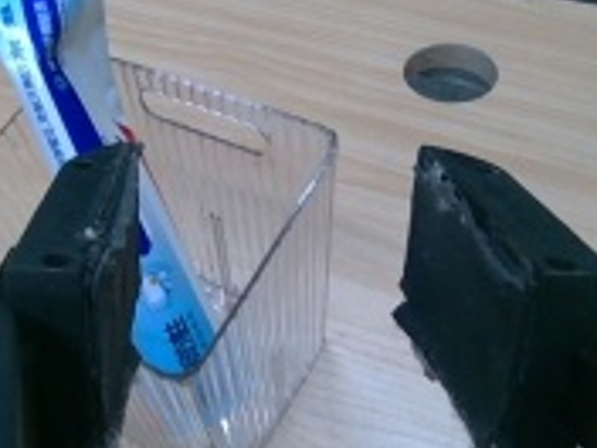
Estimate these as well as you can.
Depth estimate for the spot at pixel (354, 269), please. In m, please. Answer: About 0.336 metres from the camera.
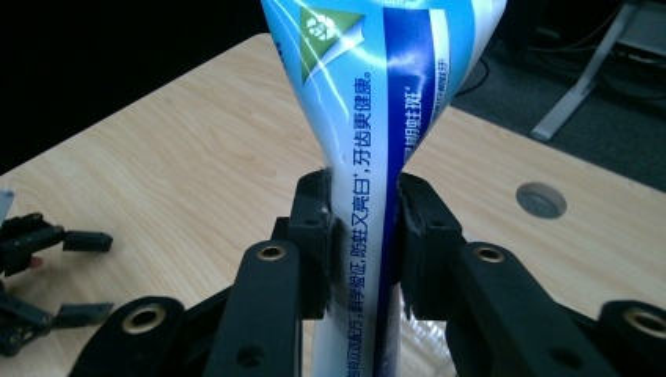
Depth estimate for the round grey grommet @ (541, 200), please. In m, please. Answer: About 0.377 metres from the camera.
